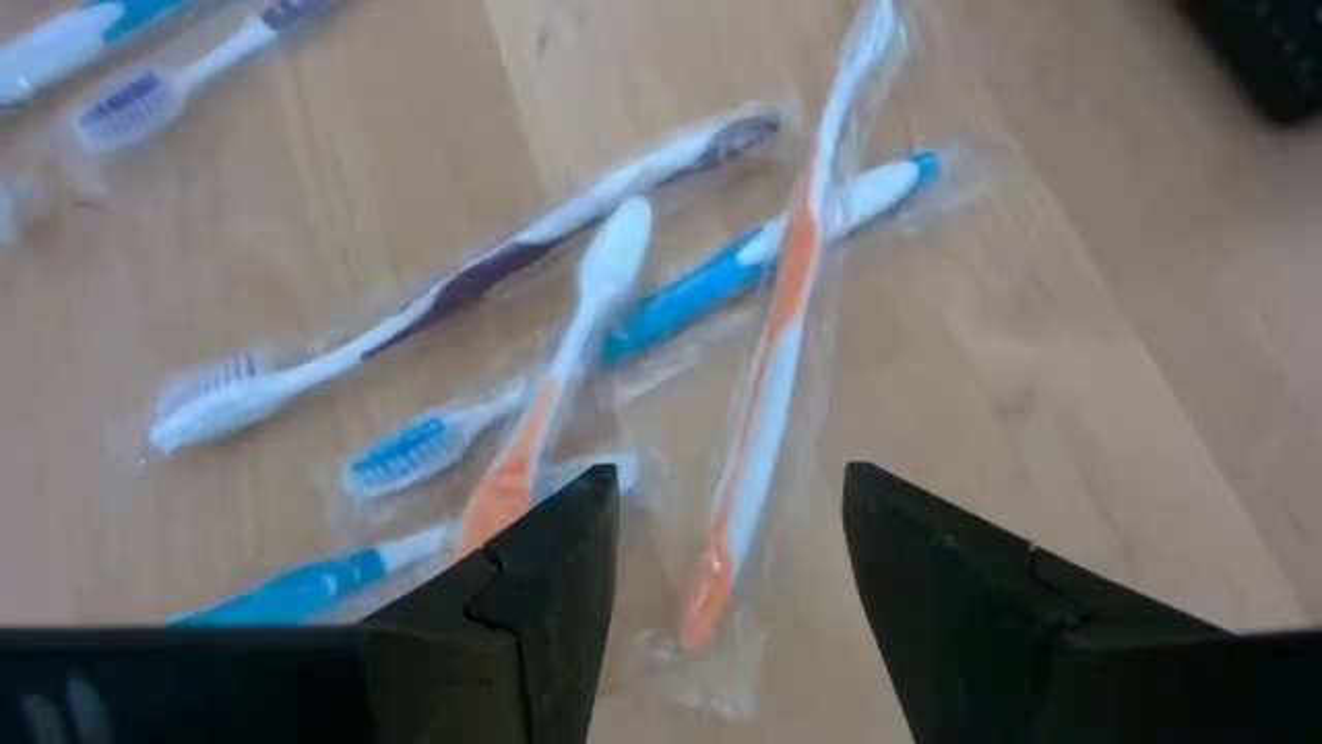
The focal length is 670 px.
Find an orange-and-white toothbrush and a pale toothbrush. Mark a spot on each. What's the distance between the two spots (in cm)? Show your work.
Orange-and-white toothbrush: pixel (874, 34), depth ≈ 20.6 cm
Pale toothbrush: pixel (236, 391), depth ≈ 17.3 cm
Offset in the image plane ≈ 20.9 cm
Depth offset = 20.6 - 17.3 = 3.3 cm
Total distance = sqrt(offset in the image plane^2 + depth offset^2) = sqrt(20.9^2 + 3.3^2) = 21.2 cm
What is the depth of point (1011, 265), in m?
0.19
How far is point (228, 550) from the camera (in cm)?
16.4
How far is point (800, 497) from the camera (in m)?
0.17
